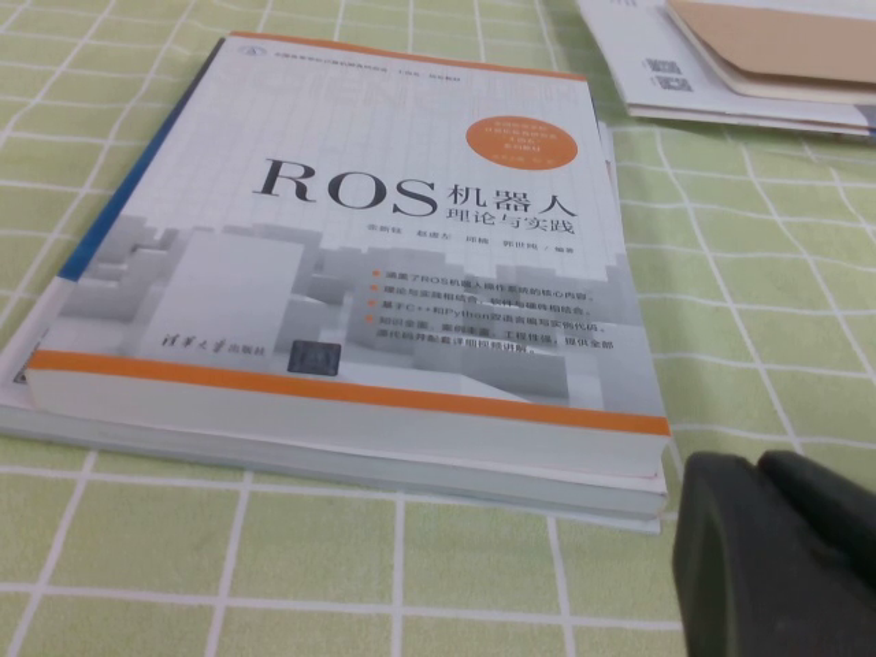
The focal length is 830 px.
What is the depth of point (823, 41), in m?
0.502
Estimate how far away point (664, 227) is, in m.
0.375
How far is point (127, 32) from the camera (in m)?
0.499
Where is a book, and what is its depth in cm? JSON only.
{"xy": [397, 248], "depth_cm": 30.0}
